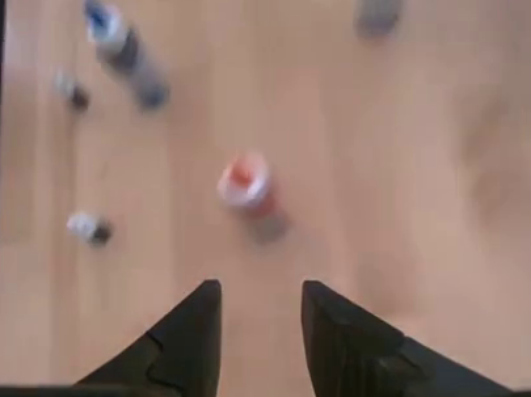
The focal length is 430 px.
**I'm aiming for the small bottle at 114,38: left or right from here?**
Left

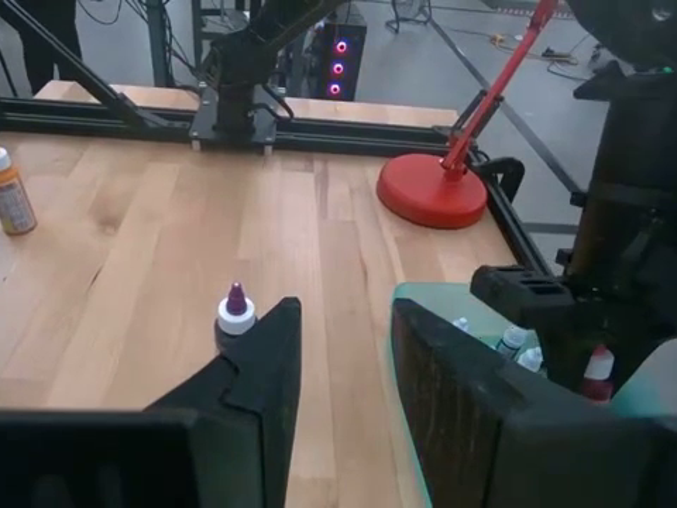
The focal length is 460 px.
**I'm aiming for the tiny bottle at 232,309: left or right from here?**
Left

